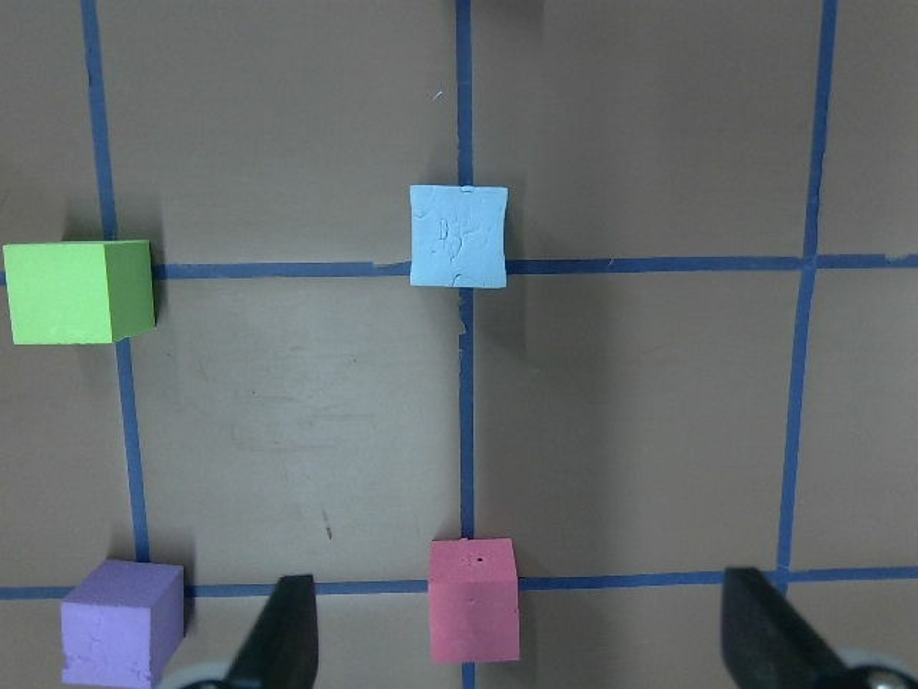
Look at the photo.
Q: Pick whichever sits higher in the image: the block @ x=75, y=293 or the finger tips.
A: The block @ x=75, y=293.
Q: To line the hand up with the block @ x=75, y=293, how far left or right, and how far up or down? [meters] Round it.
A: 0.24 m left and 0.06 m up.
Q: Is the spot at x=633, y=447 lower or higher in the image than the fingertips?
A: Higher.
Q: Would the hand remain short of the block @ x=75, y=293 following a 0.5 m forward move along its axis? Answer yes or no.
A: No.
